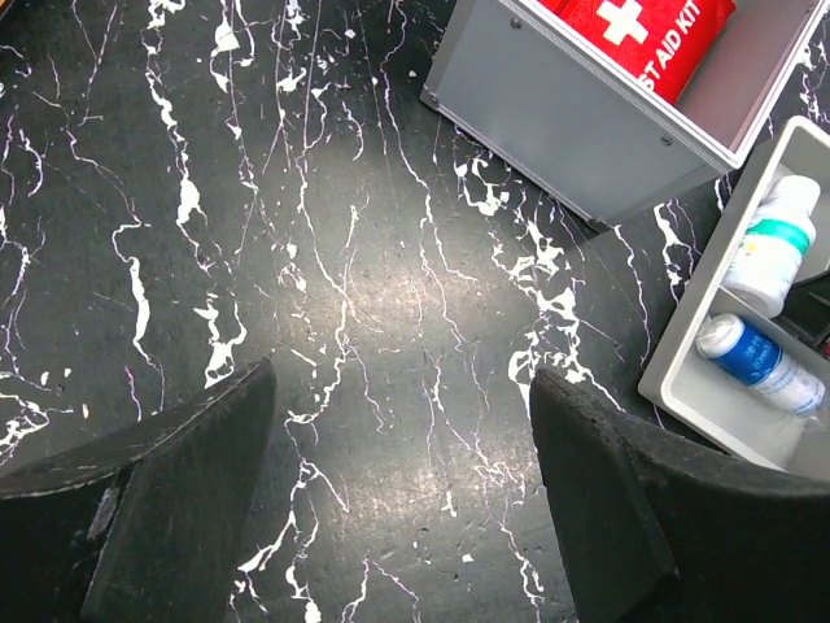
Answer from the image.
Q: Would you say the tray @ (x=707, y=391) is left or right of the gripper?
A: right
Q: Project the fingertip-to-kit @ (x=558, y=117) vector onto the approach axis: how long is it? Report lengths in centimetres. Roughly is fine. Don't use digits.
A: eighteen centimetres
Q: How much left-right adjustment before the fingers are lined up with the kit @ (x=558, y=117)? Report lengths in centimetres. Roughly is fine. Don't use digits.
A: right eight centimetres
Q: Is the gripper going to be short of the tray @ (x=707, y=391) even after moving 15 centimetres in the direction it points?
A: no
